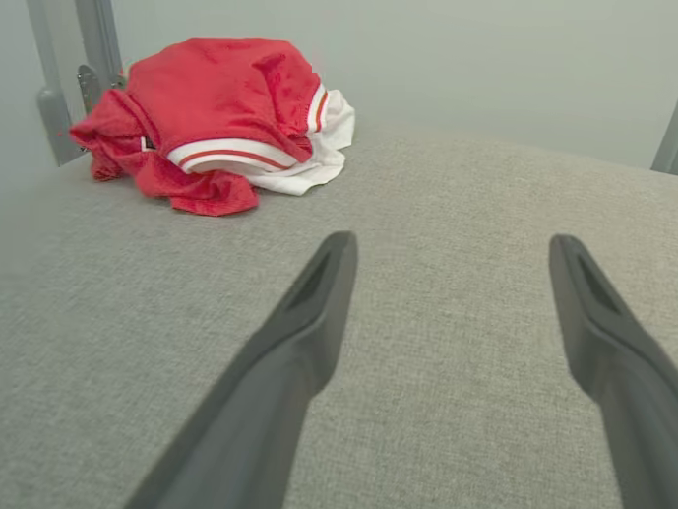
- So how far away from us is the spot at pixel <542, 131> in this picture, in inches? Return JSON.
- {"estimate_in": 29.7}
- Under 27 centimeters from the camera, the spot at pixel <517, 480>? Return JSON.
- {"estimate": true}
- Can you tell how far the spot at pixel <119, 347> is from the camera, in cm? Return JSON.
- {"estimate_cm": 25.7}
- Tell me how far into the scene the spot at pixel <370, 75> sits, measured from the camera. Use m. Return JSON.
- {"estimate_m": 0.804}
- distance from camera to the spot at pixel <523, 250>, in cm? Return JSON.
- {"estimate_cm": 30.5}
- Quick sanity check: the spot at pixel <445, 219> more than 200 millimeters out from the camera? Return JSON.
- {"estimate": true}
